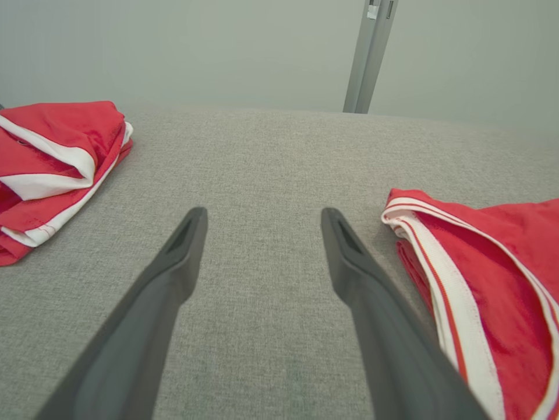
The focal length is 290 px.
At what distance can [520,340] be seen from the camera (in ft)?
0.521

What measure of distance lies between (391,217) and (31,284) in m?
0.251

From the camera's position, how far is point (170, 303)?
2.87 inches

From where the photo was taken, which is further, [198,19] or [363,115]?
[198,19]

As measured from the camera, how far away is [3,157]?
0.210 metres

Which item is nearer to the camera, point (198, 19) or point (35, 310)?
point (35, 310)

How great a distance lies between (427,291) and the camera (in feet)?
0.617

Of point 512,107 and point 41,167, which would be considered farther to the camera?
point 512,107

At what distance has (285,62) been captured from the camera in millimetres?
679

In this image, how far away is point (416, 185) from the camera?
0.921 ft

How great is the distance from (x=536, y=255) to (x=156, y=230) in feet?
0.861

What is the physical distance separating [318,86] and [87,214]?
2.110 ft

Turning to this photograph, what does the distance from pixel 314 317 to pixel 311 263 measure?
0.038 m

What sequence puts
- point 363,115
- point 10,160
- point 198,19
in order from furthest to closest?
point 198,19 → point 363,115 → point 10,160

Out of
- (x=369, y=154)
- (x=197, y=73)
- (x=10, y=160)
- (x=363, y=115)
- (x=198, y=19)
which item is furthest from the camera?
(x=197, y=73)

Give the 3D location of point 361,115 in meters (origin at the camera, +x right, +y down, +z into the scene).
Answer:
(0.129, -0.148, 0.449)

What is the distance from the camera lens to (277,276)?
0.195 meters

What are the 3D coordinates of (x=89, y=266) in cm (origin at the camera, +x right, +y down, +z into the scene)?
(-13.1, 4.0, 18.8)

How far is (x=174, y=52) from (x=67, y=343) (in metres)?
0.695

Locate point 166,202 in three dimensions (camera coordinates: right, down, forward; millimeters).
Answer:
(-97, -7, 240)

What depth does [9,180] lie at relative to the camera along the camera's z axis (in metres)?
0.202

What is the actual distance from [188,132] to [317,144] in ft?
0.519

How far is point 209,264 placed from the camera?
0.647 ft
